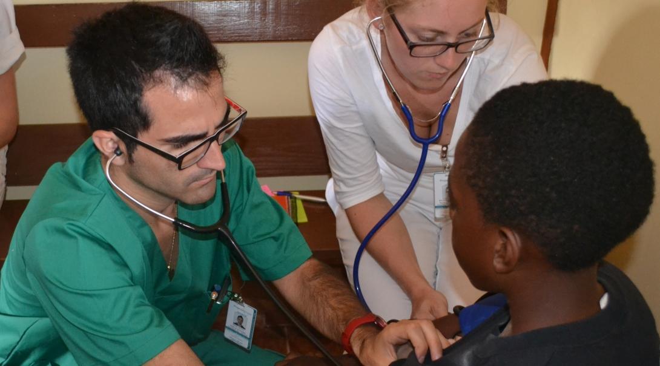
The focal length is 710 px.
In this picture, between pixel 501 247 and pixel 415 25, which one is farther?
pixel 415 25

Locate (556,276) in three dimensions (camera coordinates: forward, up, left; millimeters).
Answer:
(1013, -134, -324)

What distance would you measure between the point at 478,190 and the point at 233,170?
0.70 metres

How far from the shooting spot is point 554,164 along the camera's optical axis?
921mm

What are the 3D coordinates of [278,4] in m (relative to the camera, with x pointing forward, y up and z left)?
(2.28, 0.57, 0.16)

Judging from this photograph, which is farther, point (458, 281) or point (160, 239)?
point (458, 281)

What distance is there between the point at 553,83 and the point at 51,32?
1.78 meters

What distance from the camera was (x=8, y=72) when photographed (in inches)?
78.2

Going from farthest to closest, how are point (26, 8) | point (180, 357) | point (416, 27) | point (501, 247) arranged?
point (26, 8), point (416, 27), point (180, 357), point (501, 247)

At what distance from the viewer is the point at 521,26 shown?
2498 mm

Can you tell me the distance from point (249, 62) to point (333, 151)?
0.74 m

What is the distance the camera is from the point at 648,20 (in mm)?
1873

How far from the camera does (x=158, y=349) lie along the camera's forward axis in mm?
1251

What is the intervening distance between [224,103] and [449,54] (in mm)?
514

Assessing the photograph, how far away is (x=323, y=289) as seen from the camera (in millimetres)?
1533

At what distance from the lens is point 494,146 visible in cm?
98

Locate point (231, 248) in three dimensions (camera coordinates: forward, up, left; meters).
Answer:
(1.58, -0.15, 0.22)

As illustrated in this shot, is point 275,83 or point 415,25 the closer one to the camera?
point 415,25

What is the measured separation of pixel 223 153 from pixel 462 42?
0.57 m

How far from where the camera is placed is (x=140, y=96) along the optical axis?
4.11 ft

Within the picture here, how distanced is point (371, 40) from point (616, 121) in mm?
854

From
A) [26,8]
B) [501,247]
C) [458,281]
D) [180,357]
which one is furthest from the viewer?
[26,8]

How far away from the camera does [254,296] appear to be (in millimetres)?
2500
